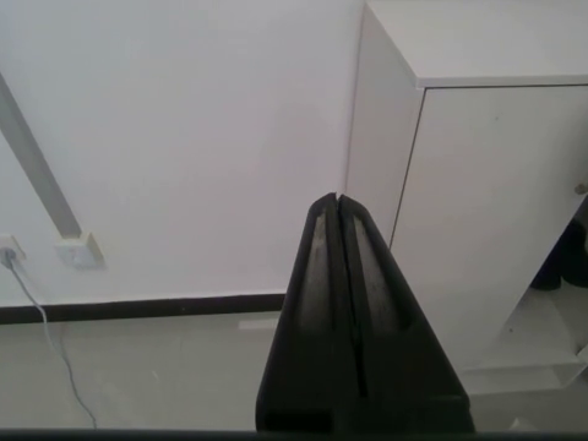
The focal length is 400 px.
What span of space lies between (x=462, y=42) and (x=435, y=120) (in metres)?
0.11

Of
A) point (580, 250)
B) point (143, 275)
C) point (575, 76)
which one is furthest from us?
point (143, 275)

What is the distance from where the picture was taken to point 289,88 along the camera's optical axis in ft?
2.16

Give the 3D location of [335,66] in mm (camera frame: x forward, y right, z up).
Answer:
(636, 64, 242)

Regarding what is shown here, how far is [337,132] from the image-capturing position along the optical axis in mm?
718

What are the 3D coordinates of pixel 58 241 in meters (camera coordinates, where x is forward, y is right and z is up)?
(0.836, -0.483, -0.044)

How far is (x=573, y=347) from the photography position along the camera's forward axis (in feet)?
2.77

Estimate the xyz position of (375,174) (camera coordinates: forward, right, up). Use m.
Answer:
(0.554, 0.112, 0.063)

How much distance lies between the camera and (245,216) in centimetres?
84.5

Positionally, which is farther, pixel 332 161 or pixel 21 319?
pixel 21 319

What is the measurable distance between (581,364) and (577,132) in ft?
2.24

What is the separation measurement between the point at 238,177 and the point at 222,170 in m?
0.03

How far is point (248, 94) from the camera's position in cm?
66.4

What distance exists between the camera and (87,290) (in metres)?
0.98

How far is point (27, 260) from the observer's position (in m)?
0.90

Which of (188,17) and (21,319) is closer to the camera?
(188,17)

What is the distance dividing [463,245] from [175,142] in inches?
19.69

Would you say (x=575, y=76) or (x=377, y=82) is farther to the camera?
(x=377, y=82)

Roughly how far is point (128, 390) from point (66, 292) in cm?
27.6

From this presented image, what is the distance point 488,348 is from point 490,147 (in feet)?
1.69

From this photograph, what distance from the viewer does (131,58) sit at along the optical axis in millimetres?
614

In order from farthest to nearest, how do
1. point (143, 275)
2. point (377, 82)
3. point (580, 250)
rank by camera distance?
1. point (143, 275)
2. point (580, 250)
3. point (377, 82)

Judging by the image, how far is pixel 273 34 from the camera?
23.78 inches
